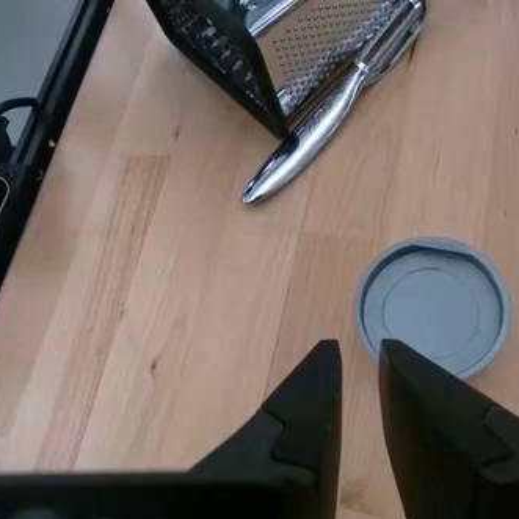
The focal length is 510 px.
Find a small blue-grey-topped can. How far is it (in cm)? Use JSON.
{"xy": [431, 292], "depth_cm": 22.2}
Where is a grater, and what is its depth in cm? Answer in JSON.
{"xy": [272, 47], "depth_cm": 24.9}
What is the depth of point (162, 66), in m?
0.34
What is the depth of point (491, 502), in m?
0.06
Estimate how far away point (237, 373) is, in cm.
26.0
